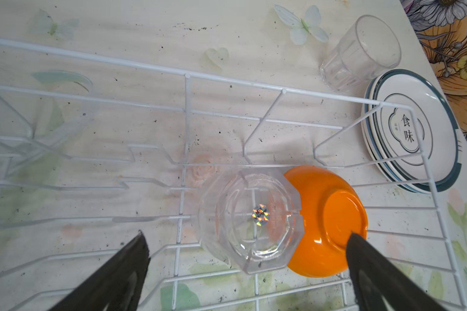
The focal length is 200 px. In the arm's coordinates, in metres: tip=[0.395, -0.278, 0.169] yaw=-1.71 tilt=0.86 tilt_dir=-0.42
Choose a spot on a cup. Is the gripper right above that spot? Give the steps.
Cup: pixel (344, 69)
Going straight down, the gripper lands at: (226, 238)
Error right in the picture ≈ 0.188 m
Error up in the picture ≈ 0.203 m
Picture right, in the arm's axes = (cos(yaw), sin(yaw)) = (cos(-1.71), sin(-1.71)) = (-0.139, -0.990)
Picture up, in the arm's axes = (-sin(yaw), cos(yaw)) = (0.990, -0.139)
Move = error right × picture right + error up × picture up = 0.188 × (-0.139, -0.990) + 0.203 × (0.990, -0.139) = (0.175, -0.214) m
Goal = tip + move = (0.395, -0.278) + (0.175, -0.214) = (0.570, -0.492) m
Length of the move = √(0.175² + (-0.214)²) = 0.276 m
Lined up (within 0.02 m)? 0.276 ≥ 0.02, so no
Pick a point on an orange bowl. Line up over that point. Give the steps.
Orange bowl: pixel (332, 211)
Going straight down, the gripper lands at: (226, 238)
Error right in the picture ≈ 0.113 m
Error up in the picture ≈ 0.015 m
Picture right, in the arm's axes = (cos(yaw), sin(yaw)) = (cos(-1.71), sin(-1.71)) = (-0.139, -0.990)
Picture up, in the arm's axes = (-sin(yaw), cos(yaw)) = (0.990, -0.139)
Move = error right × picture right + error up × picture up = 0.113 × (-0.139, -0.990) + 0.015 × (0.990, -0.139) = (-0.001, -0.114) m
Goal = tip + move = (0.395, -0.278) + (-0.001, -0.114) = (0.394, -0.392) m
Length of the move = √((-0.001)² + (-0.114)²) = 0.114 m
Lined up before the move (within 0.02 m)? 0.114 ≥ 0.02, so no
